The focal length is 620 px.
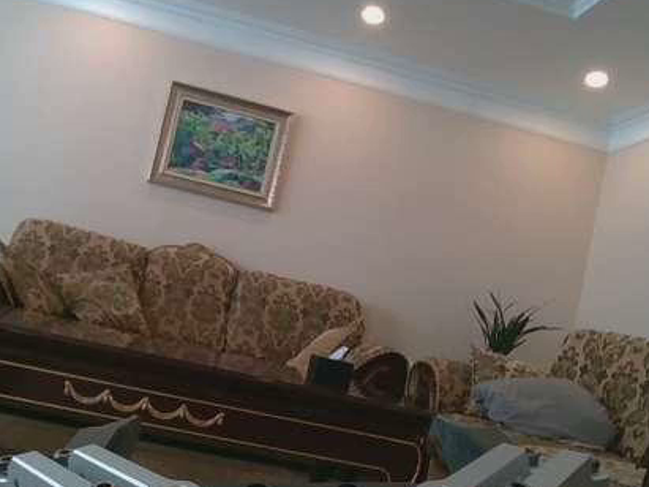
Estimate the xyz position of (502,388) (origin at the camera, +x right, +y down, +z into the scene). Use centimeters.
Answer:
(68.7, 56.5, 245.1)

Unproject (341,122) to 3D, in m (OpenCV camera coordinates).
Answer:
(0.101, -0.779, 4.116)

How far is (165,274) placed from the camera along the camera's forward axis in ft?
11.39

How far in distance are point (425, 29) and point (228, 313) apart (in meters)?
2.02

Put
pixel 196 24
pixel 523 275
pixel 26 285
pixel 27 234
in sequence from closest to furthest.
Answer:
1. pixel 26 285
2. pixel 27 234
3. pixel 196 24
4. pixel 523 275

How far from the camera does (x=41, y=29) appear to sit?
371.9 cm

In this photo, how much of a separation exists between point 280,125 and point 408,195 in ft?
3.12

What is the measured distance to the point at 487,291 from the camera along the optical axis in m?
4.24

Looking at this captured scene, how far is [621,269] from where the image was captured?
13.390 ft

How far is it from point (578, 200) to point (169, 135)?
2.80 metres

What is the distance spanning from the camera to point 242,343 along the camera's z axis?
3409 mm

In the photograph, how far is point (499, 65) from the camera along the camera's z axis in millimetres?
4059

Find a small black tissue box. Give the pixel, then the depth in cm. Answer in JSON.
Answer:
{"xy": [329, 369], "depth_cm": 198.9}

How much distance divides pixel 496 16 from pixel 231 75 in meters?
1.58

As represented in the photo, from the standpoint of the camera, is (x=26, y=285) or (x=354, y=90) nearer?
(x=26, y=285)

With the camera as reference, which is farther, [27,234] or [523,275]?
[523,275]

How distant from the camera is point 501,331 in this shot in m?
3.92

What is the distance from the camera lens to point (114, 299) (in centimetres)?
315.8
